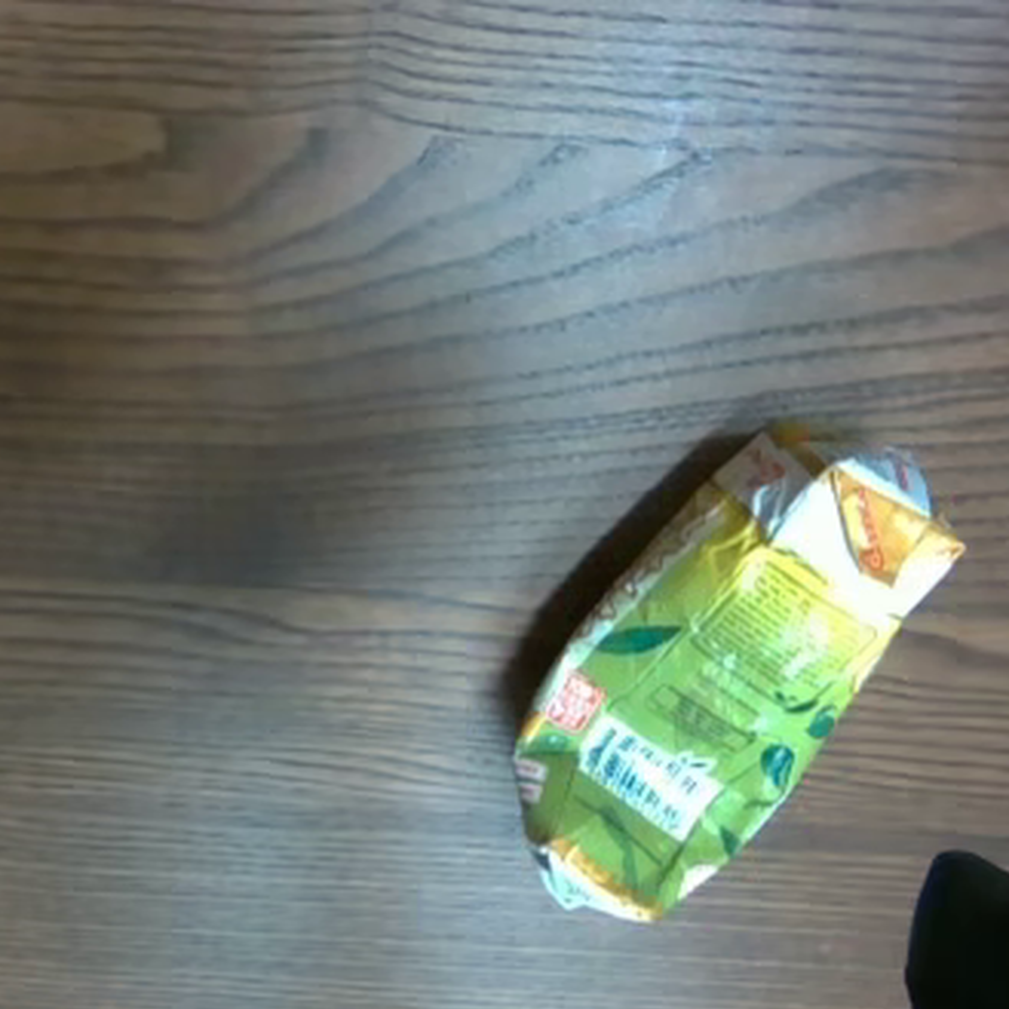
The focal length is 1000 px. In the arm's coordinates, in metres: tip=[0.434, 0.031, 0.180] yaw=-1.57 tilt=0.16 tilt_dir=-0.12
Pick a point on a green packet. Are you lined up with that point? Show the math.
Green packet: at (737, 676)
Going straight down, the gripper lands at: (358, 475)
Gap right in the picture ≈ 0.093 m
Gap up in the picture ≈ -0.039 m
Picture right, in the arm's axes = (cos(yaw), sin(yaw)) = (cos(-1.57), sin(-1.57)) = (0.001, -1.000)
Picture up, in the arm's axes = (-sin(yaw), cos(yaw)) = (1.000, 0.001)
Move = gap right · picture right + gap up · picture up = 0.093 · (0.001, -1.000) + (-0.039) · (1.000, 0.001) = (-0.039, -0.093) m
Target = tip + move = (0.434, 0.031) + (-0.039, -0.093) = (0.395, -0.062) m
Length of the move = √((-0.039)² + (-0.093)²) = 0.101 m
Lined up (within 0.02 m)? 0.101 ≥ 0.02, so no
